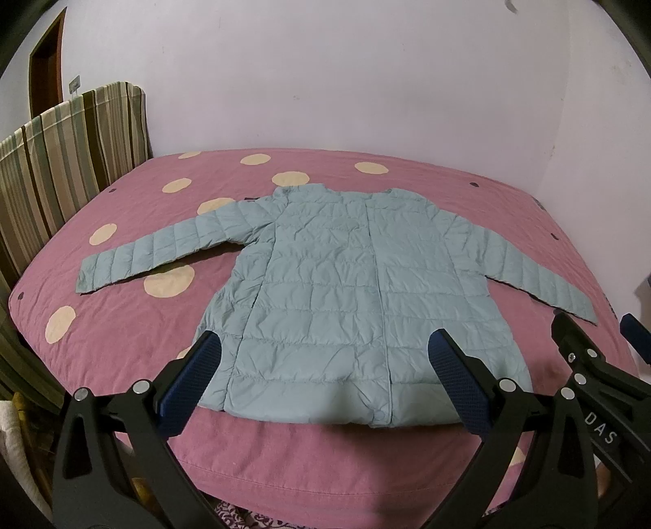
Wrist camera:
Q: State how much farther from the camera the point at x=291, y=438 is than the point at x=188, y=407. A rough figure will do. Write numbers in words.
A: sixteen centimetres
Q: From the camera's point of view, is the point at x=287, y=175 or the point at x=215, y=418 farther away?
A: the point at x=287, y=175
Q: Of the two, the point at x=497, y=138 and the point at x=153, y=341, which is closest to the camera?
A: the point at x=153, y=341
Q: Find the distance between the point at x=395, y=386 and the camera. A rough figure will do. Write numbers in words.
A: twenty-seven centimetres
